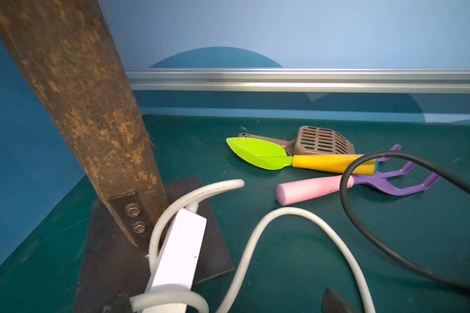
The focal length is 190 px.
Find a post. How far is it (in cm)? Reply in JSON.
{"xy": [54, 35], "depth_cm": 8.4}
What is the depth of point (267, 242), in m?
0.197
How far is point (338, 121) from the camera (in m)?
0.371
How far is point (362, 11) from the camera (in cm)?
30.3
